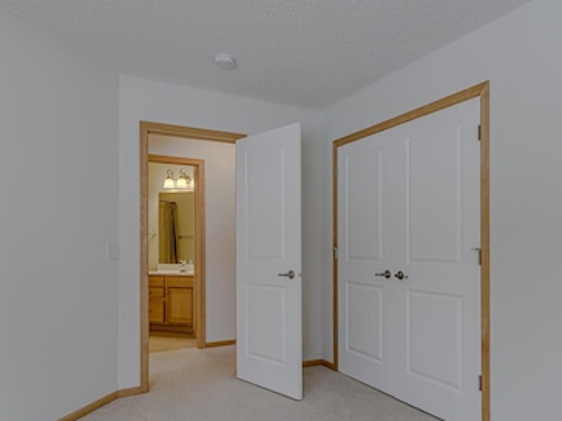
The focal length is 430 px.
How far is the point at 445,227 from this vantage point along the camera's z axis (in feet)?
8.56

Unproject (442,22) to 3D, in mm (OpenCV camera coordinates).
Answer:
(904, -1036, 2419)

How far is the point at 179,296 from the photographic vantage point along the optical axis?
527cm

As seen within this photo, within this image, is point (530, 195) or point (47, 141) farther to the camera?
point (47, 141)

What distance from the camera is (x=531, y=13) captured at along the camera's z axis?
7.13 ft

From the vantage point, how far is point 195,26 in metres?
2.55

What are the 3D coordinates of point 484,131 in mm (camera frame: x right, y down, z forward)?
(1141, -432, 2363)

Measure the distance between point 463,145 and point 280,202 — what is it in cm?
138

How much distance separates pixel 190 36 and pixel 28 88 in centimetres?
97

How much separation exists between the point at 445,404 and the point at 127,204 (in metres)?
2.61

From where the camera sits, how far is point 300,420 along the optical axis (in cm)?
259

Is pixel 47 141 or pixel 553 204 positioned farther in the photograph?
pixel 47 141

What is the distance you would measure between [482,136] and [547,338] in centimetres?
113

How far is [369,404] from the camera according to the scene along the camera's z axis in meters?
2.82

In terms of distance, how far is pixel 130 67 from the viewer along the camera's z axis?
318cm

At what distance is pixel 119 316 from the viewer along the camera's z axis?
314 centimetres

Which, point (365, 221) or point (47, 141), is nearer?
point (47, 141)

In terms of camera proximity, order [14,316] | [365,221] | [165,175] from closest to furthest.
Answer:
[14,316] < [365,221] < [165,175]

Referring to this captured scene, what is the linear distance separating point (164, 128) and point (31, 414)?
211 centimetres

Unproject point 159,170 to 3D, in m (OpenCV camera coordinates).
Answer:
(-1.68, -0.53, 6.15)

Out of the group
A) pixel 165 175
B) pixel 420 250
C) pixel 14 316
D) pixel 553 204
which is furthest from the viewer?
pixel 165 175

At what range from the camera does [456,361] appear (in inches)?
96.9

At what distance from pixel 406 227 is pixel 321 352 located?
1.60 metres
